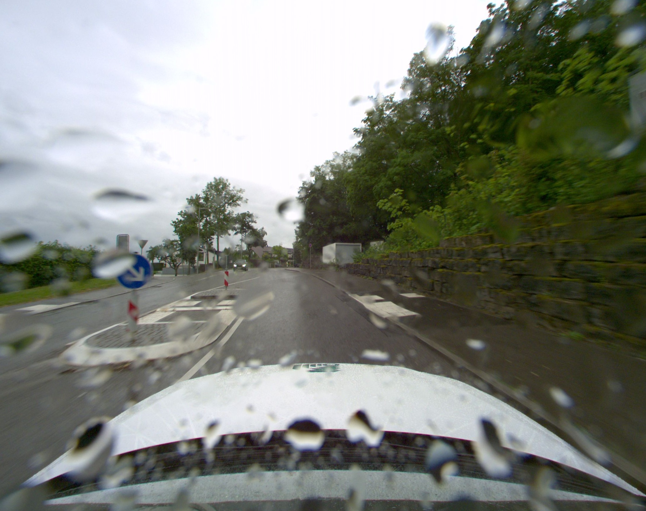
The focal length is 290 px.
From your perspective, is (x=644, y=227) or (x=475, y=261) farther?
(x=475, y=261)

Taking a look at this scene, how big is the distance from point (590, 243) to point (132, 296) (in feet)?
25.7

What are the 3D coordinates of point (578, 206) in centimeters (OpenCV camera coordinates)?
(482, -91, 564)

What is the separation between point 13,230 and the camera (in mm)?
3917

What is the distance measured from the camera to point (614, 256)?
4785 mm

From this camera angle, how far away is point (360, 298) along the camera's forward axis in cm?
920

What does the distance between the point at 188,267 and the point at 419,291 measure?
782 cm

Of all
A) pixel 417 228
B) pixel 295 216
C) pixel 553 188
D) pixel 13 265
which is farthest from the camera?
pixel 295 216

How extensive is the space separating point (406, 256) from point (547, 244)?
22.2 feet

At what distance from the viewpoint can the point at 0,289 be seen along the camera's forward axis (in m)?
13.5

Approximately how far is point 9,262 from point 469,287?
2080cm

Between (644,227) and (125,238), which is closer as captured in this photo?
(644,227)

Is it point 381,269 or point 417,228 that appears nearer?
point 417,228

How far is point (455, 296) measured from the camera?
8416 mm

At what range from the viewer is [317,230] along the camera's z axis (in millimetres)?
35765

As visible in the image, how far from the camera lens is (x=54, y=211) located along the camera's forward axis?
4194 millimetres

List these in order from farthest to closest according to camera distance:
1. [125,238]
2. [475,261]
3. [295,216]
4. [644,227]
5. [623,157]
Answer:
1. [295,216]
2. [125,238]
3. [475,261]
4. [623,157]
5. [644,227]

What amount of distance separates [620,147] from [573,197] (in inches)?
43.3

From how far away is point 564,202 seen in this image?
5956 mm

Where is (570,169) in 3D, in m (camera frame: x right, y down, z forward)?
(5.43, -1.87, 6.56)

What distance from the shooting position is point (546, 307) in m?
5.73

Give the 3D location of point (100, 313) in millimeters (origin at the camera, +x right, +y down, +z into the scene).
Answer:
(-3561, 913, 4441)

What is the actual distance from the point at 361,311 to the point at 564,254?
427 cm
